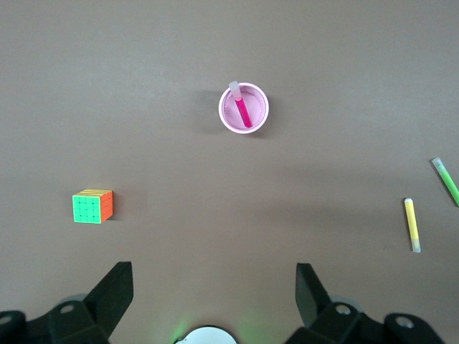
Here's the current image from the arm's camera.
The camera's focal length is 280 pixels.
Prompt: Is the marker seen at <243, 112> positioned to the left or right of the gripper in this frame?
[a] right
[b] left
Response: a

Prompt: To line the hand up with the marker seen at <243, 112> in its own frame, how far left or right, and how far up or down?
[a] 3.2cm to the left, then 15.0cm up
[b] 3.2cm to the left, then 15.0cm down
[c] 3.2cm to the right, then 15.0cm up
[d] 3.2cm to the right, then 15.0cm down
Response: c

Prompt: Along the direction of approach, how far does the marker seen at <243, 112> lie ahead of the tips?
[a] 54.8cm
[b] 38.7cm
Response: b

